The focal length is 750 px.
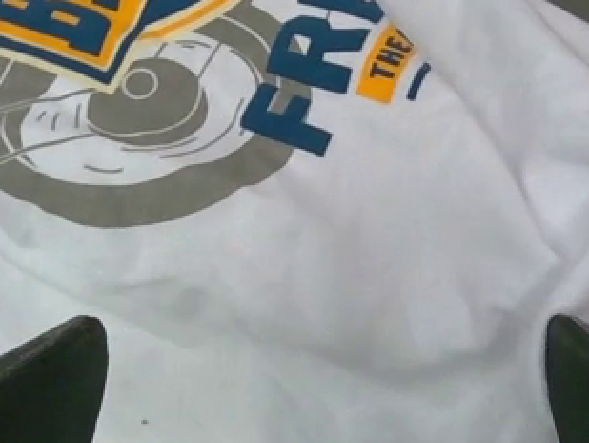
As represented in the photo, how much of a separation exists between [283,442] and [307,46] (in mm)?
111

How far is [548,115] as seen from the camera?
0.634ft

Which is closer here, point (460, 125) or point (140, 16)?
point (460, 125)

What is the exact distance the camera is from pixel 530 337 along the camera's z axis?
18.2 centimetres

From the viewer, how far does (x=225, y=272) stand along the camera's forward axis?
201mm

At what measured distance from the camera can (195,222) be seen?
0.20 meters

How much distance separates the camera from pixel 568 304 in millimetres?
179

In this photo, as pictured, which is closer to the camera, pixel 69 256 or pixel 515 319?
pixel 515 319

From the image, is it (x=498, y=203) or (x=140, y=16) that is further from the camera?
(x=140, y=16)

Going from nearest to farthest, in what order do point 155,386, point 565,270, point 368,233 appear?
point 565,270 → point 368,233 → point 155,386

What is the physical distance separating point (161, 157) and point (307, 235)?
0.05 meters

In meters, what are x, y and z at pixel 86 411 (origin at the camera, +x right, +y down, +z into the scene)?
(-0.038, 0.035, 0.140)

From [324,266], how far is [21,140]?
91mm

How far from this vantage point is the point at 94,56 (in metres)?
0.22

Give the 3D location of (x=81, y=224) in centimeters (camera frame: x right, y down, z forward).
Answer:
(-5.8, 0.1, 20.6)

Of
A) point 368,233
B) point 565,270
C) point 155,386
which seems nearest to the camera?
point 565,270

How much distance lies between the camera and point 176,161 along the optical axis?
0.21 metres

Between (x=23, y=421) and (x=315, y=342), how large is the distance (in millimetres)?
105

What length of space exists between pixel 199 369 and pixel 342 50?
0.326 feet

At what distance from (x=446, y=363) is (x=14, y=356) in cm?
10.8

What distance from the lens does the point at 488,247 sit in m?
0.19

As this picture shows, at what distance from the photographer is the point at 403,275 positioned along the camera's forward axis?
19.5cm

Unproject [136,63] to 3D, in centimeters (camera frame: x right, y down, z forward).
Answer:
(-4.6, -4.6, 22.2)
